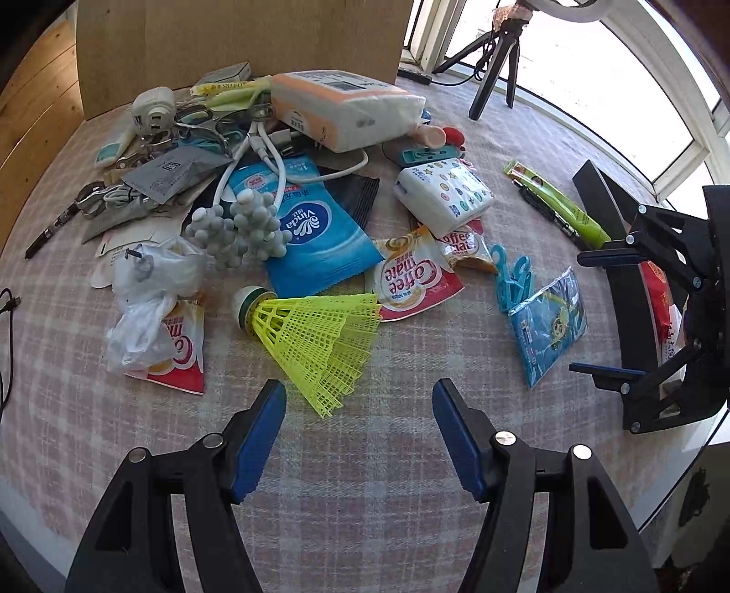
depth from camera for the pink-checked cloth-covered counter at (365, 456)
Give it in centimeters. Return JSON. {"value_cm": 14.0}
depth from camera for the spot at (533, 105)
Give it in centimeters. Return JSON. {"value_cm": 37.9}
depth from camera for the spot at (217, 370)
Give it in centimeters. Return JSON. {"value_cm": 14.4}
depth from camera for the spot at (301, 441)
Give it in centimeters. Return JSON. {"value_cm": 13.8}
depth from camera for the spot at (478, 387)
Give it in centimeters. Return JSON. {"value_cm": 16.4}
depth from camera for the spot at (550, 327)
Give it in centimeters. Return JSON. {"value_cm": 17.3}
